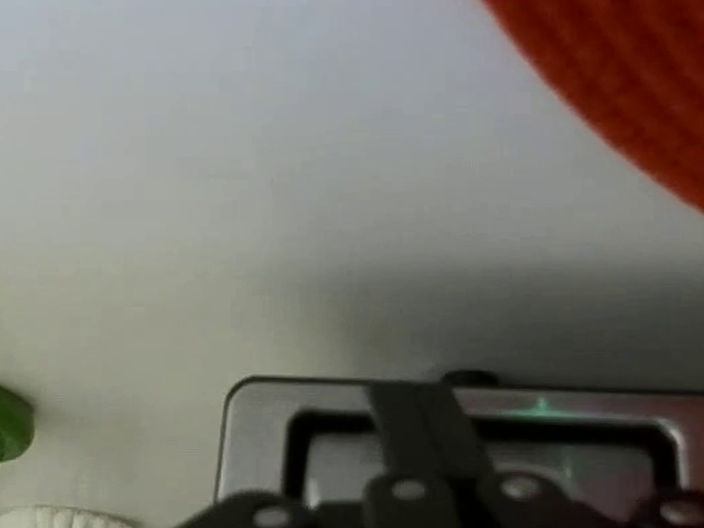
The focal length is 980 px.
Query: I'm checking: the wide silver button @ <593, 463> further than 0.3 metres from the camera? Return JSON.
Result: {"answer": false}
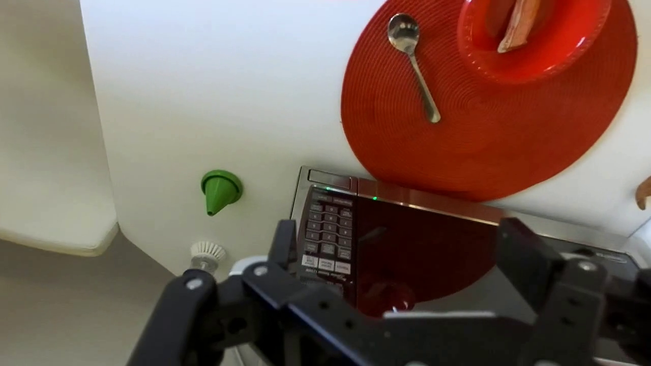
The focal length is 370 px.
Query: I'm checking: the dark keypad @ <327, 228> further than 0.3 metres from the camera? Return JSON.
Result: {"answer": true}
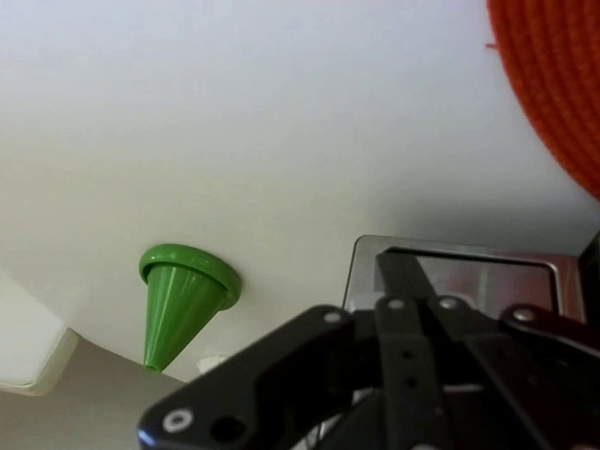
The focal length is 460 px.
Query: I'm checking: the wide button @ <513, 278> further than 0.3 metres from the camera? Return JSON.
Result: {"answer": false}
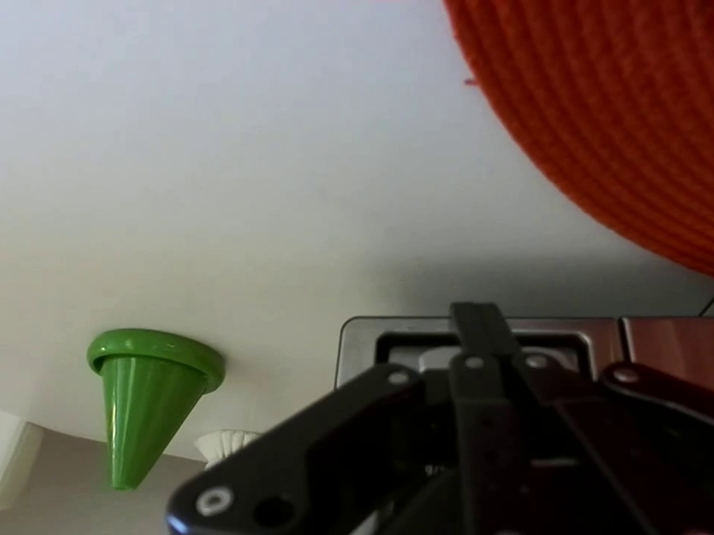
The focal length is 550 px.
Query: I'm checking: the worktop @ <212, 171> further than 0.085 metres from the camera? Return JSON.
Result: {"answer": true}
